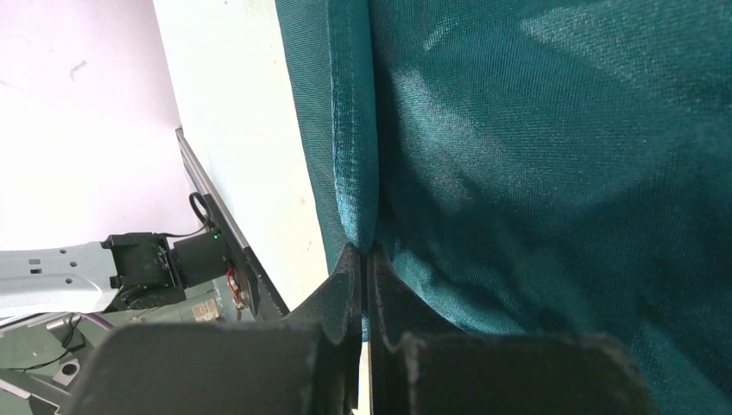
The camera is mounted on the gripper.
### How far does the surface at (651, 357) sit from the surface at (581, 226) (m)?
0.032

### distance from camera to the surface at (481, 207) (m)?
0.109

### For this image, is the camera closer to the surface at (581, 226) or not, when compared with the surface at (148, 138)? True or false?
true

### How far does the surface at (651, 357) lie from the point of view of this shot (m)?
0.082

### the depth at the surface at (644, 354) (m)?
0.083

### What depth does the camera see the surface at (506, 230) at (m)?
0.104

